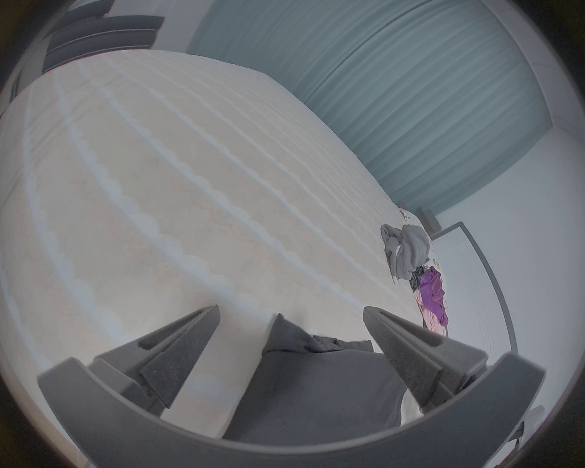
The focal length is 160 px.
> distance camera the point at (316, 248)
Looks like 9.2 inches.
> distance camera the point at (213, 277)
Looks like 5.1 inches.
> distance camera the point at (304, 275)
Looks like 7.7 inches.
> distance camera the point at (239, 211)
Looks like 7.0 inches.
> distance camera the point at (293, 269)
Looks like 7.5 inches.
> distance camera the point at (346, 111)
Looks like 42.7 inches.
